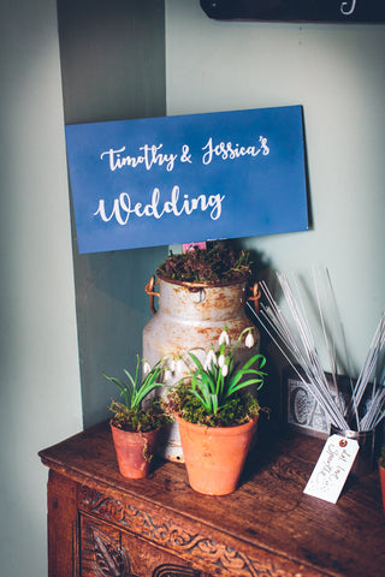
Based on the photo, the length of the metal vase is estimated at one foot.
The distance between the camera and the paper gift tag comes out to four feet.
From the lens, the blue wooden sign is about four feet away.
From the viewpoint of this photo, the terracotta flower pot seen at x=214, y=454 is four feet away.
